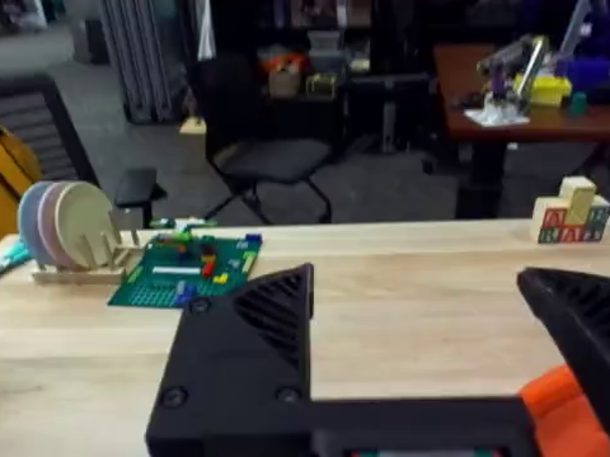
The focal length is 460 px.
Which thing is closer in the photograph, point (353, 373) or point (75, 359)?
point (353, 373)

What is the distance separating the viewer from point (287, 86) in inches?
136.29

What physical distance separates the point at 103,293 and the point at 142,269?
60mm

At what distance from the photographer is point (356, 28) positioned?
12.737 feet

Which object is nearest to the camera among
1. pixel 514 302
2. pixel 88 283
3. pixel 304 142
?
pixel 514 302

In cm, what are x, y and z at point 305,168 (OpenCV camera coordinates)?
(0.4, -26.6, 204.5)

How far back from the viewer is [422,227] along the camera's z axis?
2.306 feet

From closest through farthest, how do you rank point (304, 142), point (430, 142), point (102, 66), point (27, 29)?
point (304, 142) → point (430, 142) → point (27, 29) → point (102, 66)

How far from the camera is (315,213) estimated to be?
2.433m

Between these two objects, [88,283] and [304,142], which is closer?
[88,283]

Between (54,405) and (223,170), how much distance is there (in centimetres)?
167.5

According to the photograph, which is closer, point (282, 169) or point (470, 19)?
point (282, 169)

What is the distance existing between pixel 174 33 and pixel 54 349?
397.4cm

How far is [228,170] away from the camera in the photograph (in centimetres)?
205.3

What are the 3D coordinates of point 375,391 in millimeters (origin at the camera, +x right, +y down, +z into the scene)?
(68, 156, 441)

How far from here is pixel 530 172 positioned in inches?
113.18

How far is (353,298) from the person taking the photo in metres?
0.563

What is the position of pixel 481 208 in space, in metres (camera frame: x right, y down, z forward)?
(0.613, -0.068, 1.599)

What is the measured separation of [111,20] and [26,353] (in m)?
3.793

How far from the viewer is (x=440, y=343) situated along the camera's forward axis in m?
0.491

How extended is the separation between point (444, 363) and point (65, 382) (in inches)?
15.01

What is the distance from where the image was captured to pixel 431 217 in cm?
236.6

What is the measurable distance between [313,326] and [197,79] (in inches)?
67.20
